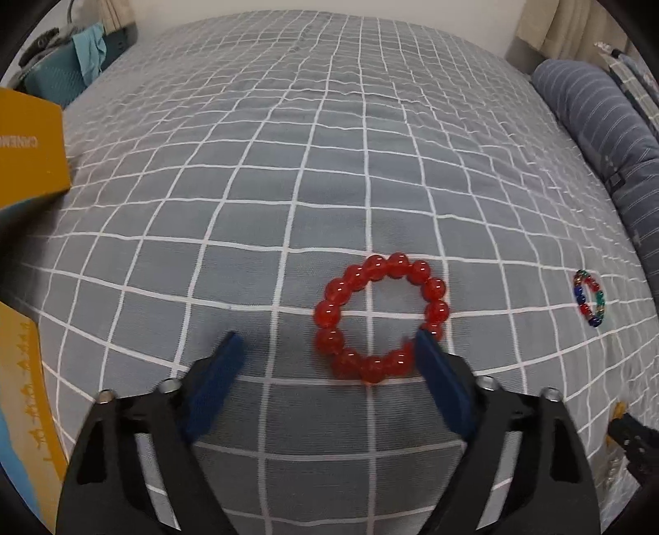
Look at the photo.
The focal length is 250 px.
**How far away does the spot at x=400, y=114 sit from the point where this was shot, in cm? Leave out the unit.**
25.0

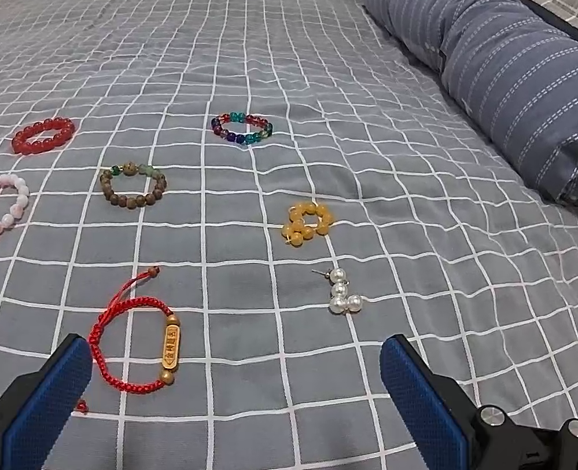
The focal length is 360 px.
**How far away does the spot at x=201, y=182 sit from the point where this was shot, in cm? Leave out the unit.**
30.4

